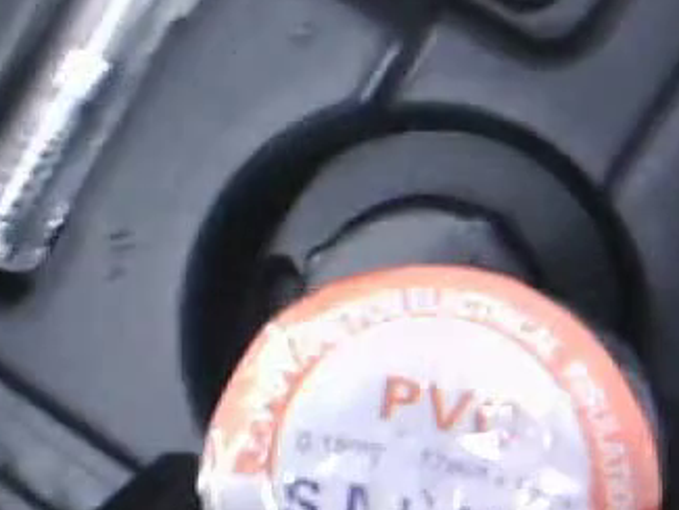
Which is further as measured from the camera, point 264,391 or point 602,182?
point 602,182

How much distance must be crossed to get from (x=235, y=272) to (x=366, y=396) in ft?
0.167

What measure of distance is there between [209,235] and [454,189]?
3.5 cm

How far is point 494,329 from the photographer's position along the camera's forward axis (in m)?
0.101

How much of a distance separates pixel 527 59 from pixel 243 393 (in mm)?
66

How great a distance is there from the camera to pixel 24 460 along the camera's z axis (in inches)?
5.80

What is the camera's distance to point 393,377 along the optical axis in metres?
0.102

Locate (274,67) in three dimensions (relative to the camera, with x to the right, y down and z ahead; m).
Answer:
(-0.009, -0.026, 0.143)

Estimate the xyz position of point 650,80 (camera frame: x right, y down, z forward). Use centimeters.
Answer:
(4.2, -2.3, 13.6)

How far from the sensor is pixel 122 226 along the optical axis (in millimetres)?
148

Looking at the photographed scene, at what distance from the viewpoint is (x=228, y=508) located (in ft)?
0.344

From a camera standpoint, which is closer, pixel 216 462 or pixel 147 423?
pixel 216 462

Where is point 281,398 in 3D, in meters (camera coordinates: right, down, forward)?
(-0.006, 0.015, 0.104)

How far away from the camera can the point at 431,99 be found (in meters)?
0.143

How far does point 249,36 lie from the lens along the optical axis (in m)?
0.144

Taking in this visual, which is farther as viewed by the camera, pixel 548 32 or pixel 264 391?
pixel 548 32

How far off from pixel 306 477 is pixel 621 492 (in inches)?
1.23

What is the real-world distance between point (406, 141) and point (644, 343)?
43 millimetres

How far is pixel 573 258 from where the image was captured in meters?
0.140

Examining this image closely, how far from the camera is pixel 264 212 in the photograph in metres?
0.149

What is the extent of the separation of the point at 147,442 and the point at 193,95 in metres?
0.049
